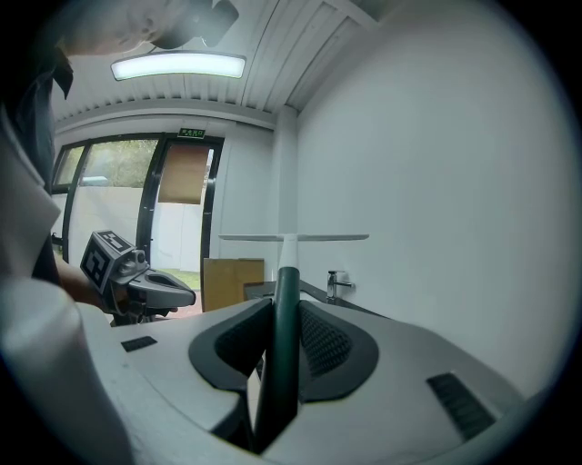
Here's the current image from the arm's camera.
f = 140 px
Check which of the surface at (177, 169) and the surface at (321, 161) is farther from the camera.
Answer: The surface at (177, 169).
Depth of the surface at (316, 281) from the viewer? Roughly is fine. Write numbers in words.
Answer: One hundred one centimetres.
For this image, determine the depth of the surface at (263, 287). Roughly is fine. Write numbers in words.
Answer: One hundred one centimetres.
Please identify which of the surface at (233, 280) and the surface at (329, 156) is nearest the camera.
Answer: The surface at (329, 156).
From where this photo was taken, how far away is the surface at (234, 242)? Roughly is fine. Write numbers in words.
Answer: One hundred forty-five centimetres.
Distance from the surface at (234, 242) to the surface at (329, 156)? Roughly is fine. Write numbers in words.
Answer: One hundred twenty-five centimetres.
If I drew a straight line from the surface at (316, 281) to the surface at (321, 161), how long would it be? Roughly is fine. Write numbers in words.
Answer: Ninety-four centimetres.
